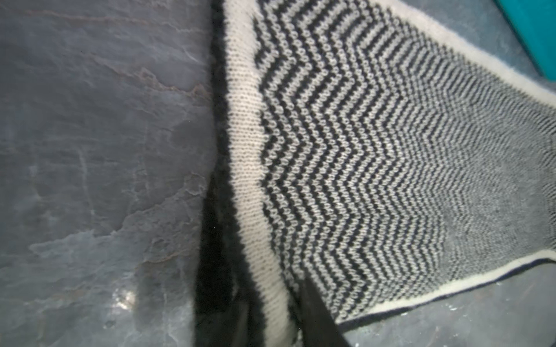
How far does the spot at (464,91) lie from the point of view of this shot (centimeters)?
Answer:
About 19.1 centimeters
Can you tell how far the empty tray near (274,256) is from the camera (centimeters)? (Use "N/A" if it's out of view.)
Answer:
N/A
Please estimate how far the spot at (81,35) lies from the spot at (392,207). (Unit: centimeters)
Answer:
About 19.8 centimeters
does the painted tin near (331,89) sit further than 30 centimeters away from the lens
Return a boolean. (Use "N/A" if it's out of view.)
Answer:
N/A
